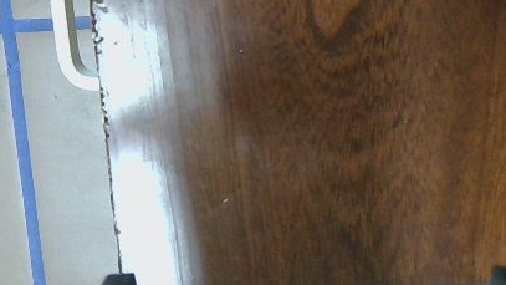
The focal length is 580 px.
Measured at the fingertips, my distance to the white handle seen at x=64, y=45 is 20 centimetres.
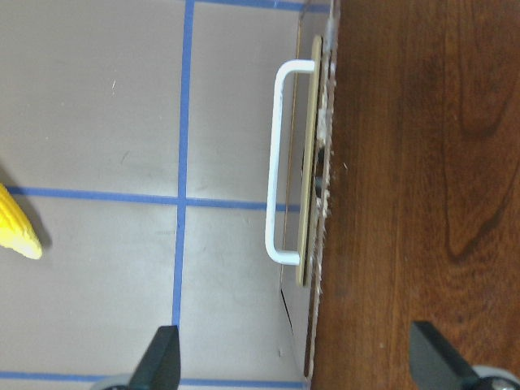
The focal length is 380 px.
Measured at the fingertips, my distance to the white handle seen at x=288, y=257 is 16 centimetres.
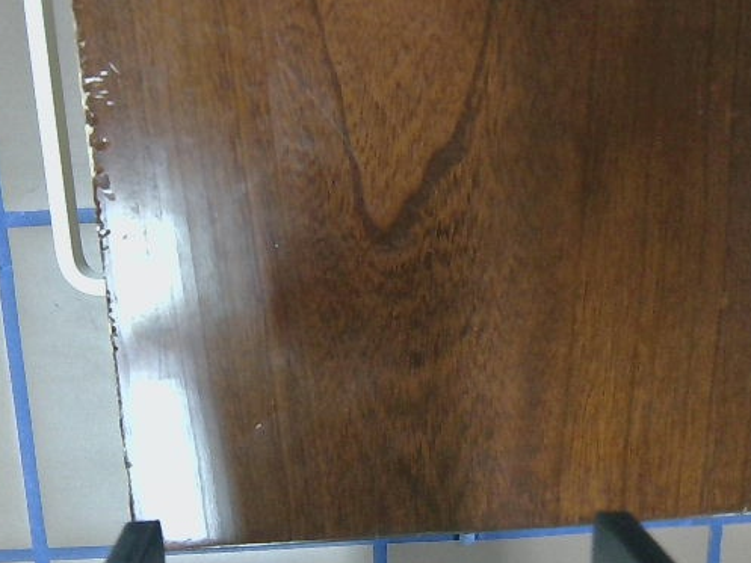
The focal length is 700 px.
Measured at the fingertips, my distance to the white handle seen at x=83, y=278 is 19 centimetres.
